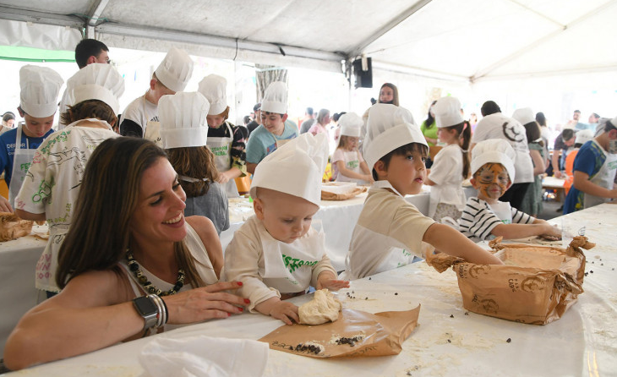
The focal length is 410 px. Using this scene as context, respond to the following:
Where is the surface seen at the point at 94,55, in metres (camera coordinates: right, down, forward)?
(-1.80, -1.12, 3.47)

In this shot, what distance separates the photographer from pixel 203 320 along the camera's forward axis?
1262 millimetres

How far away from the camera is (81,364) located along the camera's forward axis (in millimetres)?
998

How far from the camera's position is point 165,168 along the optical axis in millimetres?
1349

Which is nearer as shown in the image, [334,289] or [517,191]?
[334,289]

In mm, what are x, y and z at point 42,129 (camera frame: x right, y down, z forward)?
(-1894, -418, 2942)

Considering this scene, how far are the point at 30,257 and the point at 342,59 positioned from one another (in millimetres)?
6367

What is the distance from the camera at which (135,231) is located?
1349 millimetres

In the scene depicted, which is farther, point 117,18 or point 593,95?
point 593,95

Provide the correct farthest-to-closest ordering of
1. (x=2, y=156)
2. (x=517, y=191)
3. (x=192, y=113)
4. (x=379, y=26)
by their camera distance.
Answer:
(x=379, y=26)
(x=517, y=191)
(x=2, y=156)
(x=192, y=113)

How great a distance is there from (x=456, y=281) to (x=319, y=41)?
233 inches

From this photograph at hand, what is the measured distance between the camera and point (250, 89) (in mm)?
10000

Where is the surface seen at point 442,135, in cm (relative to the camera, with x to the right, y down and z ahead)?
(134, -53, 409)

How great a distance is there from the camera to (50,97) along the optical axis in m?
2.86

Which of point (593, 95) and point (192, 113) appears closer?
point (192, 113)

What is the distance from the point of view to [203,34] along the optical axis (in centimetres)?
566

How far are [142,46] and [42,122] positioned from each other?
256cm

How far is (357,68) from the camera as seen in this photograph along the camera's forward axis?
7.52 metres

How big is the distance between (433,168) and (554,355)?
303cm

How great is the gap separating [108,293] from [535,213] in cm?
456

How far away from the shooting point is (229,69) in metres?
9.90

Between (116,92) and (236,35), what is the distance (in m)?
3.44

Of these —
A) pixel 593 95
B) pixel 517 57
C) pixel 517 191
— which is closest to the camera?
pixel 517 191
